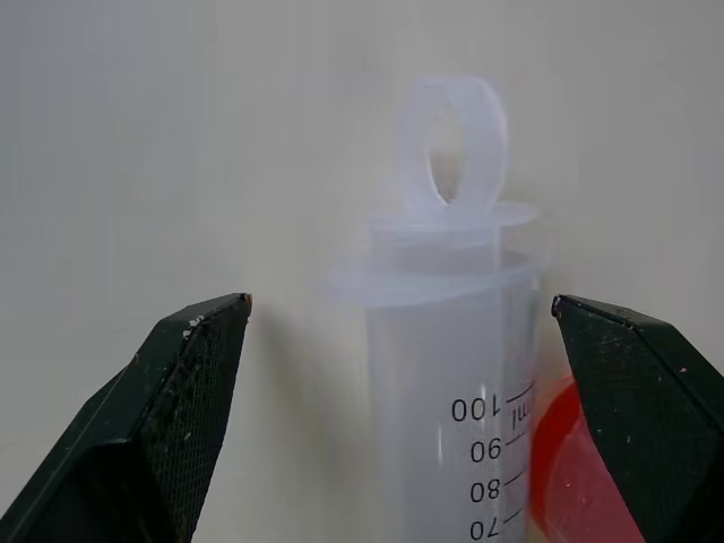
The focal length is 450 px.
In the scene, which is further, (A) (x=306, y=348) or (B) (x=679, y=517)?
(A) (x=306, y=348)

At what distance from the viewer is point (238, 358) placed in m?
0.095

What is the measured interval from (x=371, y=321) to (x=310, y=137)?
1.87 inches

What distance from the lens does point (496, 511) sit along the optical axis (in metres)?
0.097

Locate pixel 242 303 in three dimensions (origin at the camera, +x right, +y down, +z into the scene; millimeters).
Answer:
(-27, 7, 100)

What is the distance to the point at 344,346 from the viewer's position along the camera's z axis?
116mm

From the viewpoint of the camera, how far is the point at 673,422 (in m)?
0.064

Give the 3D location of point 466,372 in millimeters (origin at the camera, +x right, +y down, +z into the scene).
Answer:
(22, 21, 93)

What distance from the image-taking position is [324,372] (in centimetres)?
11.6

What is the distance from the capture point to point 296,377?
0.114m

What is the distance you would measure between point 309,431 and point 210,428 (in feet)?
0.145

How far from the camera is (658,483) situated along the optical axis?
2.64 inches

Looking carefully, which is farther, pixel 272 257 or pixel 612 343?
pixel 272 257

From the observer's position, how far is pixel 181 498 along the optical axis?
6.5 centimetres

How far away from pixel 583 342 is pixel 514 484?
0.121 feet

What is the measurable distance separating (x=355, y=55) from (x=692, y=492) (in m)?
0.106

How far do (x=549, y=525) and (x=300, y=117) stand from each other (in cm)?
12.3

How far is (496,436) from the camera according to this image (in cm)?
9.4

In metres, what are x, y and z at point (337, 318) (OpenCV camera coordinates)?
(-0.006, 0.012, 0.114)

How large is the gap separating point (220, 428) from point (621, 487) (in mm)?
72

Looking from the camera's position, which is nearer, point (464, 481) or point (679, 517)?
point (679, 517)
